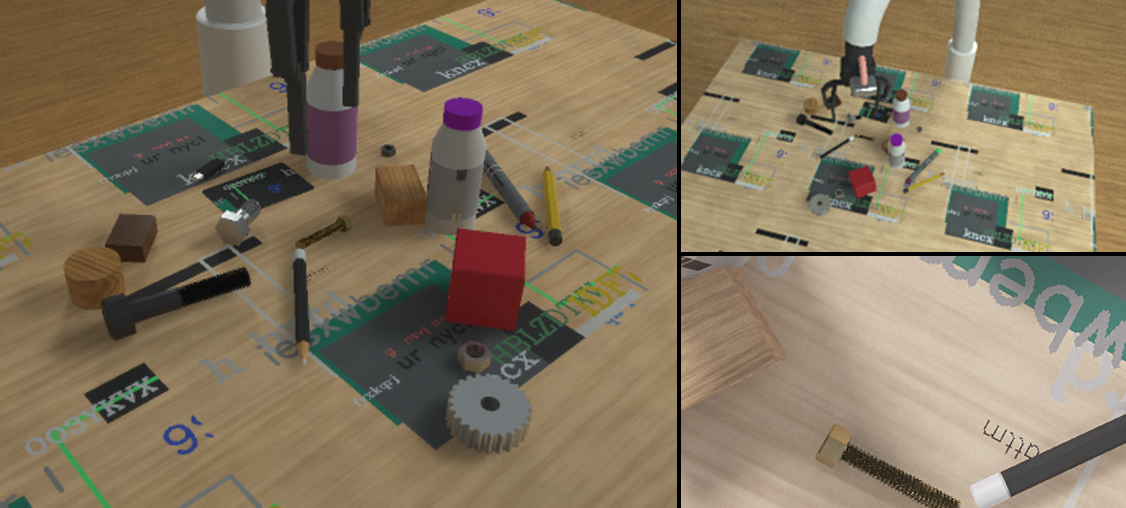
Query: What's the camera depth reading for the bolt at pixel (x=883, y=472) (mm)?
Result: ~256 millimeters
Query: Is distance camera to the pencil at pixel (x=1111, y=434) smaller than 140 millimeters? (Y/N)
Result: N
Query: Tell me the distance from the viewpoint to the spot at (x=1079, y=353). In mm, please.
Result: ~263 millimeters
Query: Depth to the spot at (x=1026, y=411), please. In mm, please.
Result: ~264 millimeters
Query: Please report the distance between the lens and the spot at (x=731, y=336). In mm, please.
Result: ~234 millimeters
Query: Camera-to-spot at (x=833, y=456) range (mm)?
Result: ~252 millimeters
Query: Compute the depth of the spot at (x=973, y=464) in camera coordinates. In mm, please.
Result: ~266 millimeters
